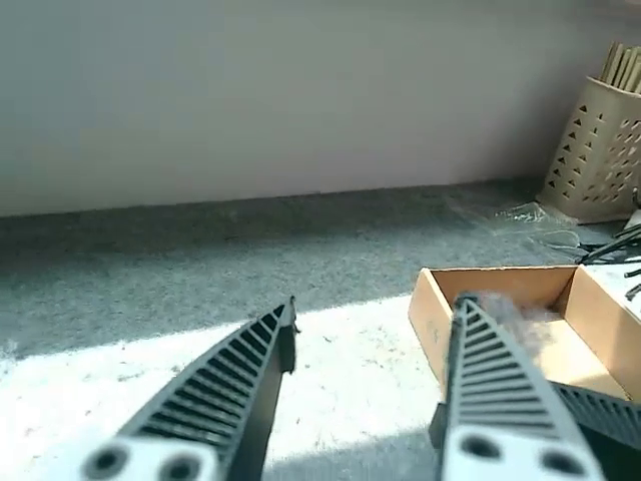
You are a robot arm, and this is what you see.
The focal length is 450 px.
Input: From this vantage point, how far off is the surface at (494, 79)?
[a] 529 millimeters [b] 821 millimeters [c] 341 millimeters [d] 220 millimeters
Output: [a]
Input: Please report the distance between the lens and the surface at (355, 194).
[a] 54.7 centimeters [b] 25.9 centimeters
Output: [a]
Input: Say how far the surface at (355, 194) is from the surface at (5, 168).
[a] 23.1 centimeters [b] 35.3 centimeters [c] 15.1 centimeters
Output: [b]
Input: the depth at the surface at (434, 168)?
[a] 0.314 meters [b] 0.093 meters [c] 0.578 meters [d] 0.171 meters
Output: [c]
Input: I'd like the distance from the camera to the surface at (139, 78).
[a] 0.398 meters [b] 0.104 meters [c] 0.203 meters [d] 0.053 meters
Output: [a]
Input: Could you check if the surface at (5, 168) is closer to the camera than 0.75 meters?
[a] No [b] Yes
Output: [b]
